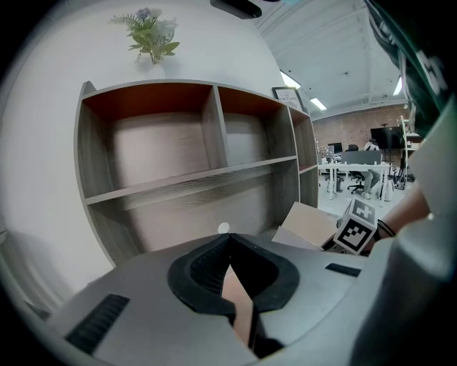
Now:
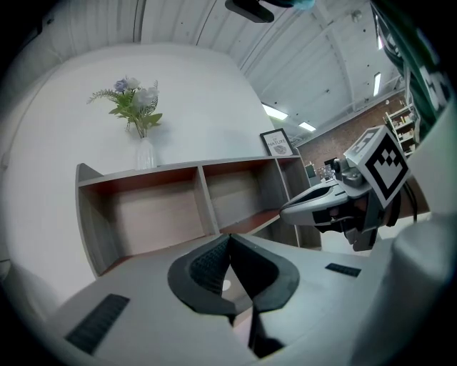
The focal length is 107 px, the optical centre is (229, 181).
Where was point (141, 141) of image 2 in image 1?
[153, 67]
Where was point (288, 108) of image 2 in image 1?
[302, 79]
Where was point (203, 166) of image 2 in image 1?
[219, 88]
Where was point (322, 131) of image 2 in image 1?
[332, 113]
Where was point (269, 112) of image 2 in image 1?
[282, 76]
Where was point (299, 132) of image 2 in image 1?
[309, 108]
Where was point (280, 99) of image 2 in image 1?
[295, 68]
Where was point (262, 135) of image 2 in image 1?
[274, 89]
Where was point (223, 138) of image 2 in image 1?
[236, 82]
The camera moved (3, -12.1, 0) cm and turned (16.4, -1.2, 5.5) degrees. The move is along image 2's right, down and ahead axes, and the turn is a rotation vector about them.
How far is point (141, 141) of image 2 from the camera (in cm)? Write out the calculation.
In image 1: (153, 67)
Lens distortion: too large to triangulate
Depth ≈ 26.8 cm
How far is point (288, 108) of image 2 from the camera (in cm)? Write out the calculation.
In image 1: (302, 79)
Lens distortion: too large to triangulate
Depth ≈ 260.4 cm
